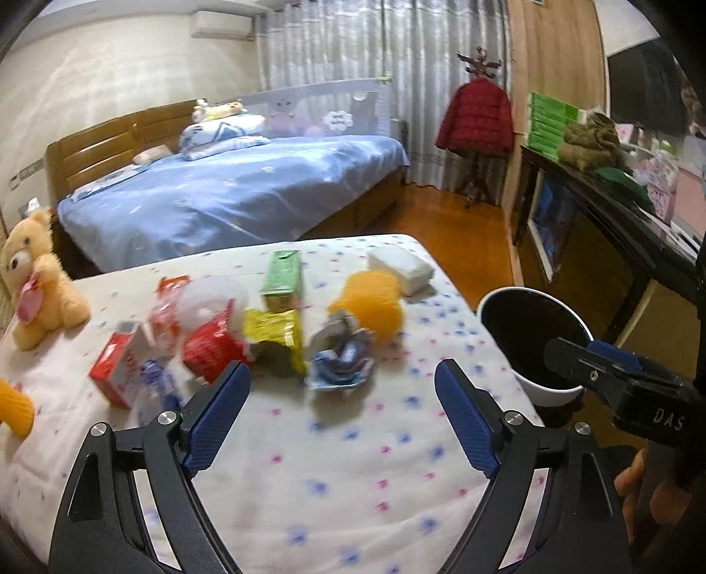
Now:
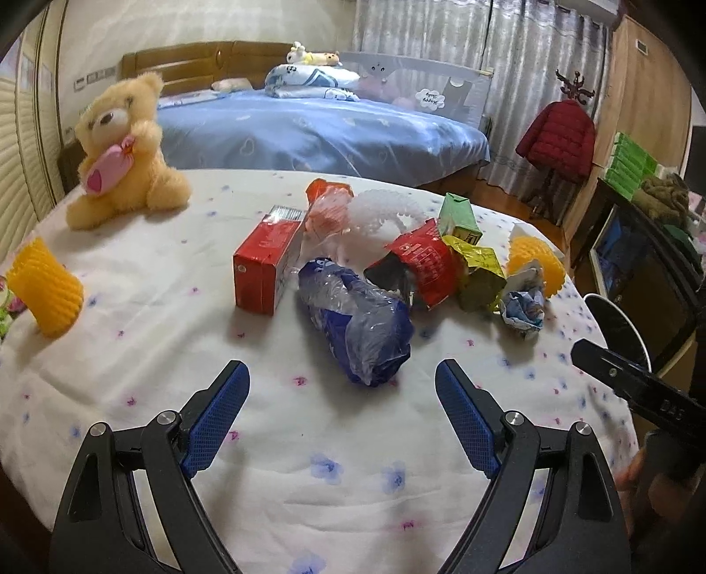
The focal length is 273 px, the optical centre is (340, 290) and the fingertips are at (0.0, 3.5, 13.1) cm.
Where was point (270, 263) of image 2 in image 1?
[106, 378]
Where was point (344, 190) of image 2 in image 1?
[182, 283]
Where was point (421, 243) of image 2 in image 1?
[205, 335]
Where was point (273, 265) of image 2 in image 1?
[107, 379]
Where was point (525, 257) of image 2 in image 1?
[338, 305]
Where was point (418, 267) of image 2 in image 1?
[194, 361]
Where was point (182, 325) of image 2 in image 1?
[83, 422]
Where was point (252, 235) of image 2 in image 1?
[101, 355]
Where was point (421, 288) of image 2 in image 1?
[205, 376]
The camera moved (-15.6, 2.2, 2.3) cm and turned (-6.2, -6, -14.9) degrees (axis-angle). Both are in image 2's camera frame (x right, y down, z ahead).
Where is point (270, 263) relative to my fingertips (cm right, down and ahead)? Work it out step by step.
Same point in image 1: (106, 378)
Lens distortion: too large to triangulate
Depth: about 16.6 cm
Right of the camera: about -4.4 cm
Down from the camera: about -1.7 cm
From the fingertips = (right, down, depth) - fingertips = (-4.4, -1.7, 16.6) - (0.0, 3.5, 13.1) = (-4.4, -5.2, 3.5) cm
Would closing now pinch that exact spot? no
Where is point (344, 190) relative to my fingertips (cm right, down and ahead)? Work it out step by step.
Same point in image 1: (182, 283)
Lens distortion: too large to triangulate
Depth: about 27.9 cm
Right of the camera: about 0.5 cm
Down from the camera: about -10.6 cm
From the fingertips = (right, down, depth) - fingertips = (0.5, -10.6, 27.9) - (0.0, 3.5, 13.1) = (0.5, -14.1, 14.8) cm
Would closing now pinch that exact spot? no
